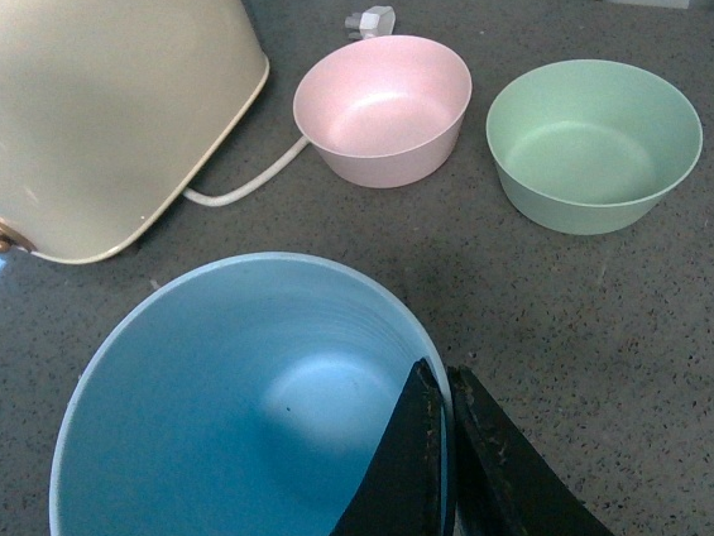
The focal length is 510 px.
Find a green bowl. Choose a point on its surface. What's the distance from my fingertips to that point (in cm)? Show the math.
Where the fingertips would meet: at (420, 375), depth ≈ 10.0 cm
Green bowl: at (595, 143), depth ≈ 33.1 cm
Forward = object depth - fingertip depth = 33.1 - 10.0 = 23.1 cm
Right of the fingertips ≈ 13.4 cm
Down from the fingertips ≈ -10.1 cm
Straight-line distance = √(forward² + right² + down²) = √(23.1² + 13.4² + (-10.1)²) = 28.6 cm
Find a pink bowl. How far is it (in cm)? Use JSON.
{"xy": [383, 108], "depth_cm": 37.6}
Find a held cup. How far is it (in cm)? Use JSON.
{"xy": [230, 422], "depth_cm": 14.3}
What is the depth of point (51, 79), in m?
0.25
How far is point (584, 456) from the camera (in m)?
0.24
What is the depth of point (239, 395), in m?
0.14
